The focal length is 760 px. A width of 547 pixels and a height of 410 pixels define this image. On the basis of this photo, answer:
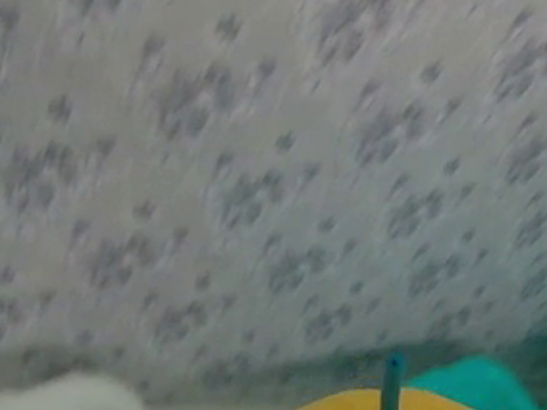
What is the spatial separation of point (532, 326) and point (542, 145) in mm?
264

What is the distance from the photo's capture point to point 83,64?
0.343 meters

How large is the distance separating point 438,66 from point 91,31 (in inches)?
6.89

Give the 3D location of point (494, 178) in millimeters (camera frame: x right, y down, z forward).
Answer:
(144, -17, 480)

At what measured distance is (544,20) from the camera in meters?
0.380

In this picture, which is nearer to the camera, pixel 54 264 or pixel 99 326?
pixel 54 264

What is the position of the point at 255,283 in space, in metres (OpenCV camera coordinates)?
(-0.011, 0.051, 0.511)

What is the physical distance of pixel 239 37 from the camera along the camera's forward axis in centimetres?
34.9

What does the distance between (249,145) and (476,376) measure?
302mm

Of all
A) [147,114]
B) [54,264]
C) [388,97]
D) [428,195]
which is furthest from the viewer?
[428,195]

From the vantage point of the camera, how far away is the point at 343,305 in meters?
0.559

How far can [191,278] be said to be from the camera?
1.606ft

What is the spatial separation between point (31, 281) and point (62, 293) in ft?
0.072

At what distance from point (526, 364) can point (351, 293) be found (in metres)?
0.288

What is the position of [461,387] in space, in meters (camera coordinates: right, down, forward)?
(0.148, 0.144, 0.594)

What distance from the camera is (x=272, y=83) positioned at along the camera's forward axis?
375mm

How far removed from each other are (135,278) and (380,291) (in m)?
0.181

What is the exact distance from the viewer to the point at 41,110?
0.358 m

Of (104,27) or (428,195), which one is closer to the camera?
(104,27)

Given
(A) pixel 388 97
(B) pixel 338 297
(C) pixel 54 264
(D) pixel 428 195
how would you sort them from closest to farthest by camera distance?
(A) pixel 388 97 < (C) pixel 54 264 < (D) pixel 428 195 < (B) pixel 338 297

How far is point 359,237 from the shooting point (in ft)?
1.628

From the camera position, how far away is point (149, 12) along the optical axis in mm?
328

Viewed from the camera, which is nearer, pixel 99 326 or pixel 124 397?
pixel 124 397
